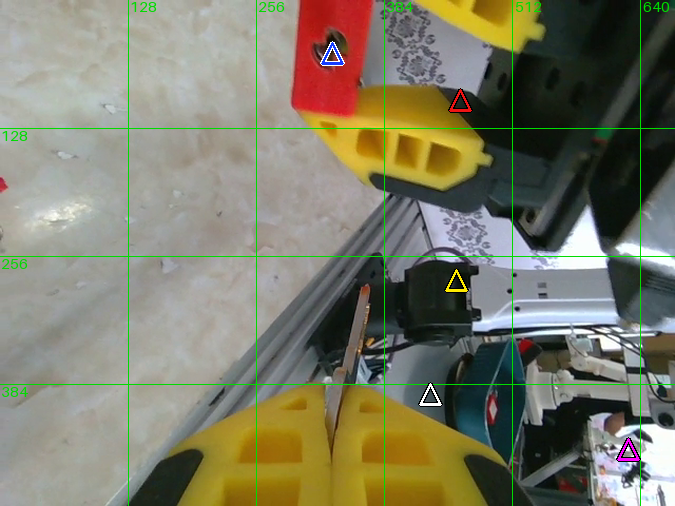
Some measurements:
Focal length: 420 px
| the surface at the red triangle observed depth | 15.2 cm. |
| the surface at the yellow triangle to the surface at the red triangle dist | 29.8 cm. |
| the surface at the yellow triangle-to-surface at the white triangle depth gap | 25.7 cm. |
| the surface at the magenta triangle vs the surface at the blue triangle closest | The surface at the blue triangle. |
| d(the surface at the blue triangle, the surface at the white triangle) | 65.5 cm. |
